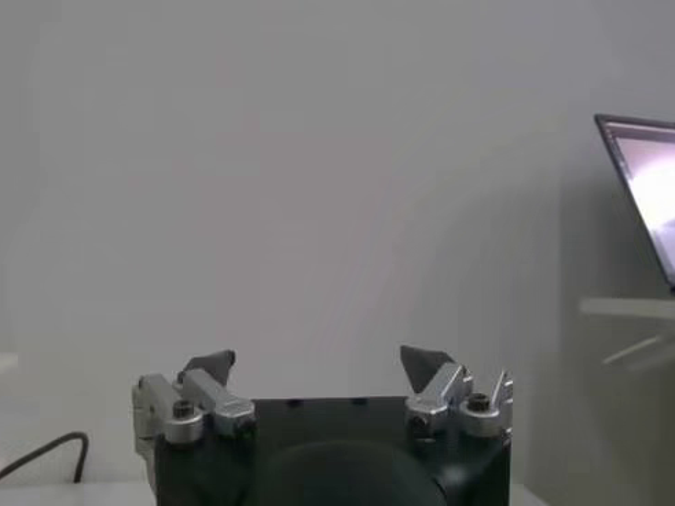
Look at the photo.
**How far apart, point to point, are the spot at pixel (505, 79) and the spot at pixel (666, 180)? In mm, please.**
232

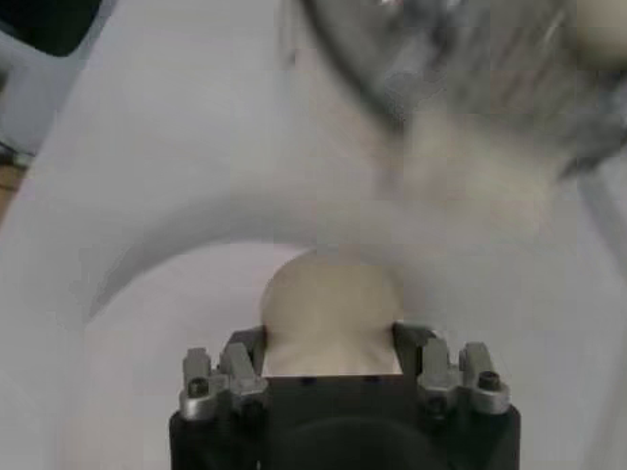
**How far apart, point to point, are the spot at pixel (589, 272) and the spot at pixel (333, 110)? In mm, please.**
307

